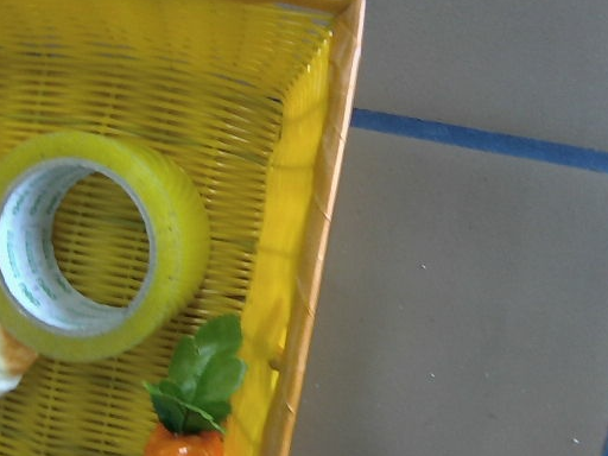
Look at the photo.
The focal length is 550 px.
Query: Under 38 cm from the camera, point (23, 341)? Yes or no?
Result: Yes
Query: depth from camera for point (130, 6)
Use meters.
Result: The depth is 0.258 m.
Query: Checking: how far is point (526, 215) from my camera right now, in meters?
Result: It's 0.284 m away.
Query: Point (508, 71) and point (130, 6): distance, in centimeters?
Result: ~18.8 cm
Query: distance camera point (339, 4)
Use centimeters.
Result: The depth is 23.0 cm.
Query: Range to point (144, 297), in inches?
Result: 9.9 in, roughly.
